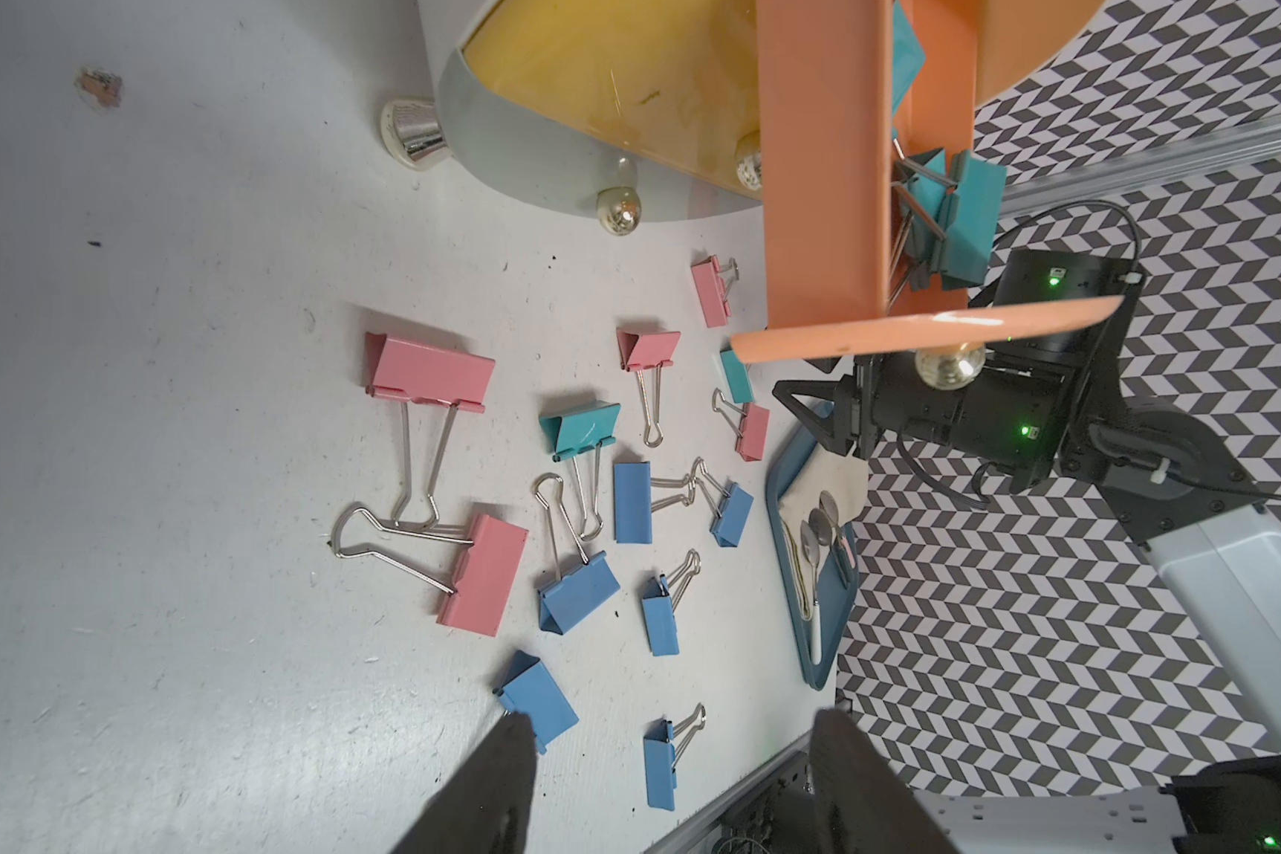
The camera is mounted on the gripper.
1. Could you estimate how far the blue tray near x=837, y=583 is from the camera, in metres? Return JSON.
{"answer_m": 0.730}
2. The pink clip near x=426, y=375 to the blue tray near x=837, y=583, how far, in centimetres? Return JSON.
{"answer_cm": 67.2}
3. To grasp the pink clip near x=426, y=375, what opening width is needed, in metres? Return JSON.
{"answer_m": 0.025}
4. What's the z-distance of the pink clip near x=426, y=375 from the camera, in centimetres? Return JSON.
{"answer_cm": 22.6}
